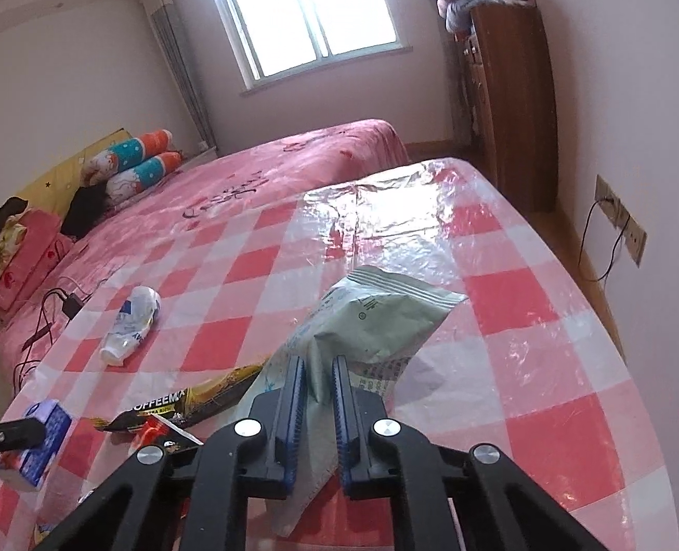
need distance point x=52, y=209 to point x=475, y=211
Answer in centimeters. Tell me briefly.
=> Around 248.9 cm.
Point x=52, y=209 vs point x=357, y=137: how much deeper into the scene is the first (centimeters)? Tell me briefly.
=> Around 33.4 cm, I think.
Is it point x=493, y=236 or point x=153, y=271 that's closer to the camera? Tell me briefly.
=> Point x=493, y=236.
Which lies at a shorter distance from the camera: point x=54, y=302 or point x=265, y=128? Tell me briefly.
=> Point x=54, y=302 is in front.
Can you estimate how far point x=357, y=137 is from point x=493, y=236 (centimeters)? Tell me briefly.
=> Close to 106.8 cm.
